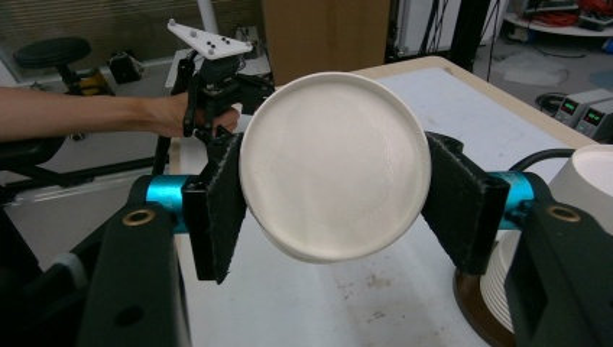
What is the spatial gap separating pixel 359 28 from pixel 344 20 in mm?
117

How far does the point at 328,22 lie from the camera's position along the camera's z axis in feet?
6.237

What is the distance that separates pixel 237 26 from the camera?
8.079 ft

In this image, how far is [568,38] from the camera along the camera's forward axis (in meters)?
2.548

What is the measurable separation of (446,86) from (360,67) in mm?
1704

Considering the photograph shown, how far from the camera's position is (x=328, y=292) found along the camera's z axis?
28.4cm

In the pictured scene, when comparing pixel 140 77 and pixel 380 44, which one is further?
pixel 140 77

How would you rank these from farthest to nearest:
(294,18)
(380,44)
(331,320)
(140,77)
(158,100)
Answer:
(140,77) → (380,44) → (294,18) → (158,100) → (331,320)

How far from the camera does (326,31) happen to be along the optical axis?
1.927 m

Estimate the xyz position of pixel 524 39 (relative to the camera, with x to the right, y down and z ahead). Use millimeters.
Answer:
(1763, -1080, 2523)

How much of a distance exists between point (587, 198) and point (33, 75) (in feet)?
10.609

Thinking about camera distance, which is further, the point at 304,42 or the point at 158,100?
the point at 304,42

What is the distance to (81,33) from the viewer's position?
224.5 centimetres

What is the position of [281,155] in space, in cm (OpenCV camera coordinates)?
(-0.8, -0.5, 9.8)

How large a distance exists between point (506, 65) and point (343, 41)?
1238 mm

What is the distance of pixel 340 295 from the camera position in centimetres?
28.2

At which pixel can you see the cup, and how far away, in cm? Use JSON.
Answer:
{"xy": [333, 177], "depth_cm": 9.8}

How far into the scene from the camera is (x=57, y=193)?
1.420 m
